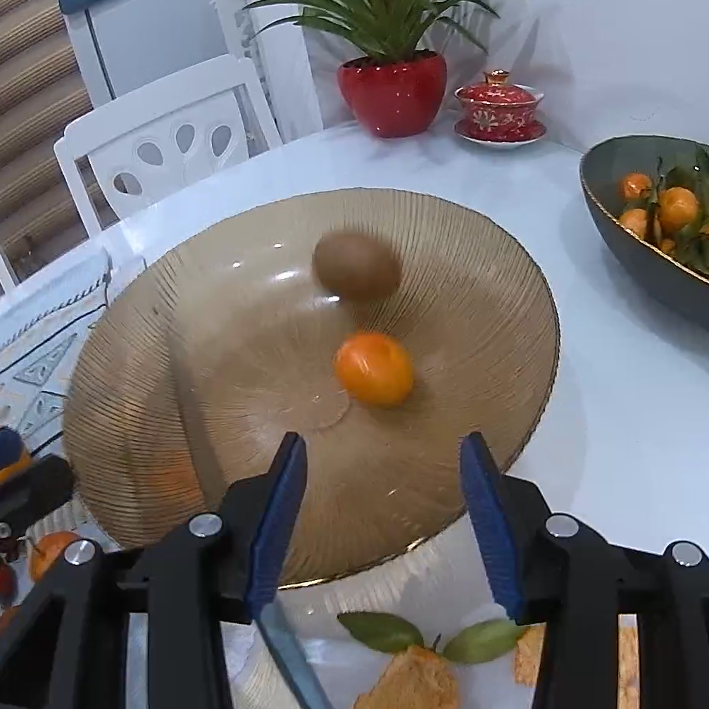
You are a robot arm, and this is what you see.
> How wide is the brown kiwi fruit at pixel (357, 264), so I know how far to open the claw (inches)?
About 2.6 inches
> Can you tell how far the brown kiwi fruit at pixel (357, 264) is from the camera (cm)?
About 28.7 centimeters
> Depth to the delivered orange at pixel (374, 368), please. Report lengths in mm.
About 235 millimeters
